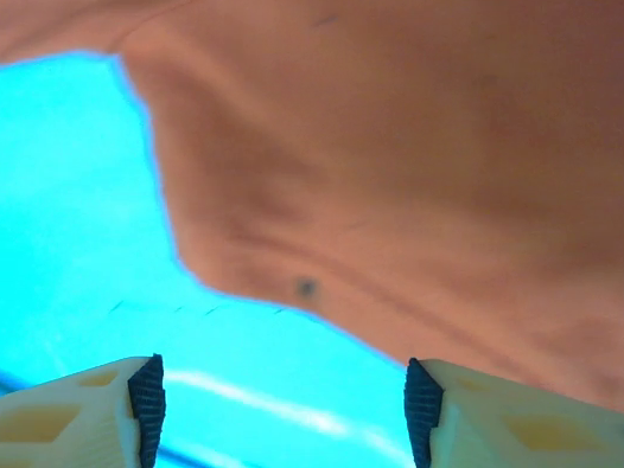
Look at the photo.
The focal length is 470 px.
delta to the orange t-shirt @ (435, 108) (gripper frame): right: 3.7 cm, then up: 4.4 cm, then forward: 4.7 cm
